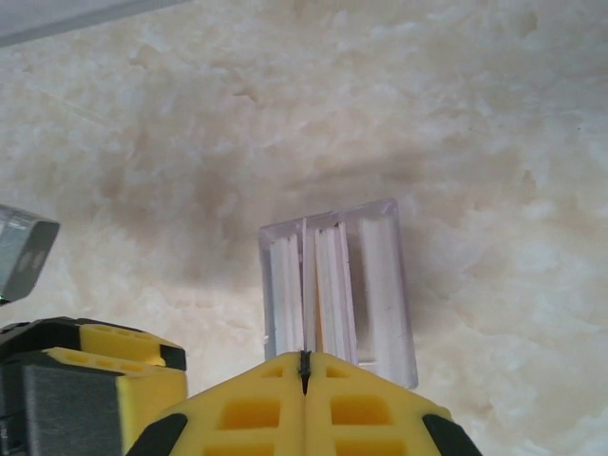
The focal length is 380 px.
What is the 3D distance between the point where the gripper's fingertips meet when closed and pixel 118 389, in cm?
10.7

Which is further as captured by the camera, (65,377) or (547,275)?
(547,275)

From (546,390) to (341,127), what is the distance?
227mm

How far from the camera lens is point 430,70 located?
0.911ft

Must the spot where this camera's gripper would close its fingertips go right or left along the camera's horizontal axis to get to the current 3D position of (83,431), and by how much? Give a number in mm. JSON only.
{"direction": "left", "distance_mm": 91}

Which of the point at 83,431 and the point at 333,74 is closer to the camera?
the point at 83,431

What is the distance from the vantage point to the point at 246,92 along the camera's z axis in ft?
1.130

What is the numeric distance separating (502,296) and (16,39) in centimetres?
68.4

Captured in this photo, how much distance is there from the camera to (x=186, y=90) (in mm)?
376

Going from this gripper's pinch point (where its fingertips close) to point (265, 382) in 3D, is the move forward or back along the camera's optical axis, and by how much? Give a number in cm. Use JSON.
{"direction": "back", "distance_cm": 1.9}

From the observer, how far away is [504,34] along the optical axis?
260 mm

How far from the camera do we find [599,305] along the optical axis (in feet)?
0.711

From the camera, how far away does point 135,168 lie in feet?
1.276

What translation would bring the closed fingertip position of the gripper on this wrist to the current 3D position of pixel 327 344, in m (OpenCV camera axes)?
(0.012, 0.028, 0.116)

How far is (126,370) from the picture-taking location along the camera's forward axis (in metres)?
0.169

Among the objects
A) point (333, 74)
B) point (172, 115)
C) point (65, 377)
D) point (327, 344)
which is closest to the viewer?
point (65, 377)

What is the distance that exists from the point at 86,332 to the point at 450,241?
0.234m

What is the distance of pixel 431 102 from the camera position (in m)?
0.274

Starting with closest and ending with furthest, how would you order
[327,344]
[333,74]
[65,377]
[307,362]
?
[307,362] → [65,377] → [327,344] → [333,74]

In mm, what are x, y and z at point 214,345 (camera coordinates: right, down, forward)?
(-77, 97, 318)

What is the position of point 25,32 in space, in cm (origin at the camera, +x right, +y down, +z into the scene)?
(-39.1, -27.9, 51.9)

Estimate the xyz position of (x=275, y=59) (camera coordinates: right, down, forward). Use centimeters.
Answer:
(-2.6, -15.6, 33.7)

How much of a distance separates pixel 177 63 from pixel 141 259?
20.7 centimetres

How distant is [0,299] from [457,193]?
0.874 ft

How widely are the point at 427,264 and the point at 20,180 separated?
0.502m

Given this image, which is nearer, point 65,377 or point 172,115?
point 65,377

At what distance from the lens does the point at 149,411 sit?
0.167m
